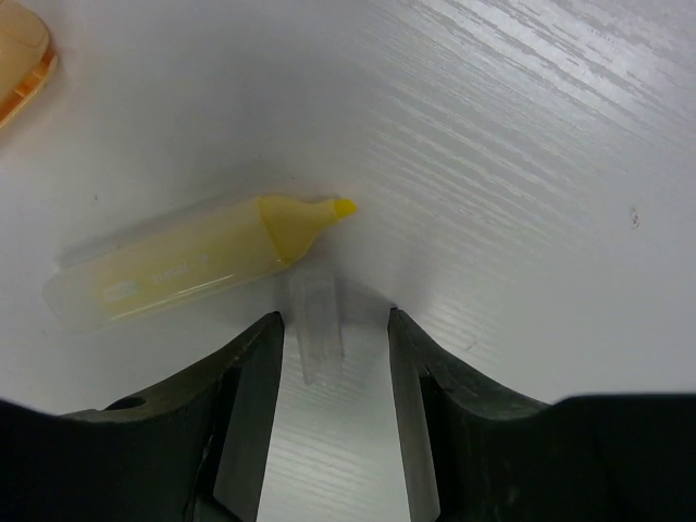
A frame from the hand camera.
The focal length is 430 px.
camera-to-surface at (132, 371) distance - 6.3 in
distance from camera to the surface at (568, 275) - 5.6 in
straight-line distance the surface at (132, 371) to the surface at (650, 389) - 7.7 in
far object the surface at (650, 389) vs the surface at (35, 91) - the surface at (650, 389)
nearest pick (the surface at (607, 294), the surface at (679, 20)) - the surface at (679, 20)
